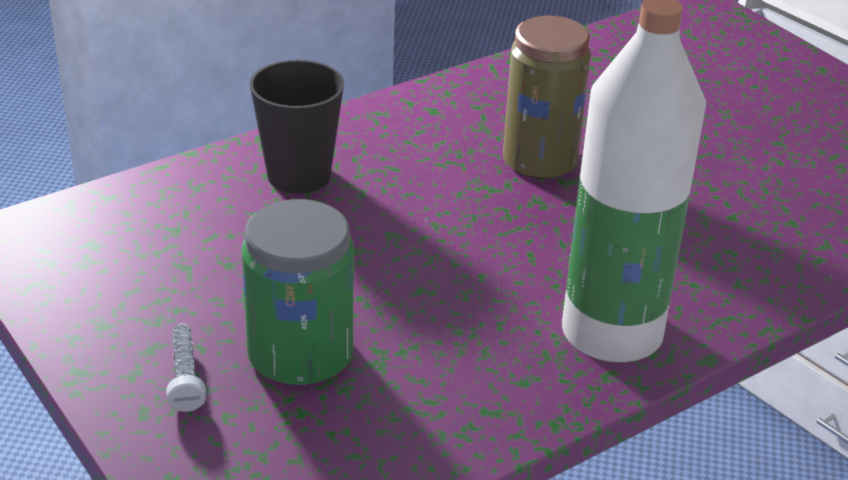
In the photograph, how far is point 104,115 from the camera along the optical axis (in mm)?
2636

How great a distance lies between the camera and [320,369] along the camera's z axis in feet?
3.677

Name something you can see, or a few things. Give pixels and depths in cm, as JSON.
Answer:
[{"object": "bolt", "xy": [185, 380], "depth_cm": 108.8}]

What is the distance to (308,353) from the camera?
43.54 inches

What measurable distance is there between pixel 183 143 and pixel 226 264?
1568mm

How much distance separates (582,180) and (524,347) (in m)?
0.164

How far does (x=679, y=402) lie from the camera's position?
115.3 cm

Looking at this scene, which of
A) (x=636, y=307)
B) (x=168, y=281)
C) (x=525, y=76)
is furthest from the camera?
(x=525, y=76)

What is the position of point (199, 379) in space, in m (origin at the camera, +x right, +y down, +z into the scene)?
(-0.178, 0.110, 1.096)

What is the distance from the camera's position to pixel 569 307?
117.3 centimetres

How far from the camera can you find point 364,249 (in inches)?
50.45

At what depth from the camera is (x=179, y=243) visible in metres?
1.279

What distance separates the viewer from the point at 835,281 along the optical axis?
1268 millimetres

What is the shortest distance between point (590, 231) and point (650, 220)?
52 mm

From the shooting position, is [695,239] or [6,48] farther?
[6,48]

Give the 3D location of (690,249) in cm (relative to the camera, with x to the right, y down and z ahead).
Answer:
(25.0, 0.9, 129.9)

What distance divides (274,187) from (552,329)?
32.8 cm
